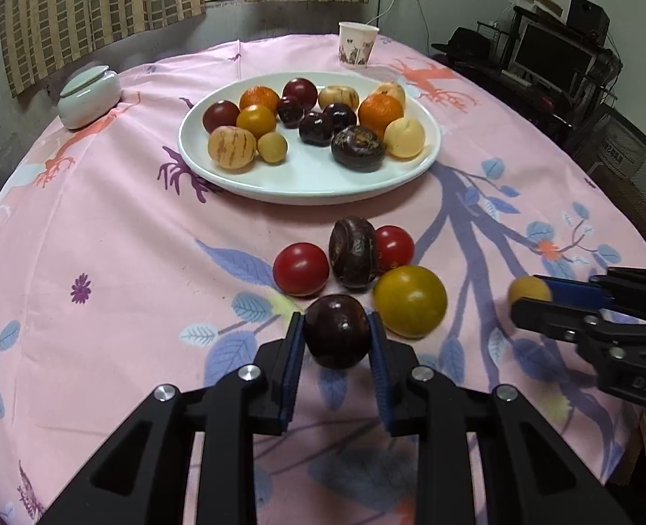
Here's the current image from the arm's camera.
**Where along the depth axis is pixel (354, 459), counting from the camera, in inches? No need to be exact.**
5in.

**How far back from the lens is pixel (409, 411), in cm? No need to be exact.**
7cm.

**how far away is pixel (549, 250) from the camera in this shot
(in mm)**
194mm.

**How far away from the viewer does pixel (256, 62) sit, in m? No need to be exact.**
0.42m.

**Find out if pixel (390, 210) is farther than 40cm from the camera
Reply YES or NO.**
NO.

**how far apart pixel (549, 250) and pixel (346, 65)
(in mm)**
433mm.

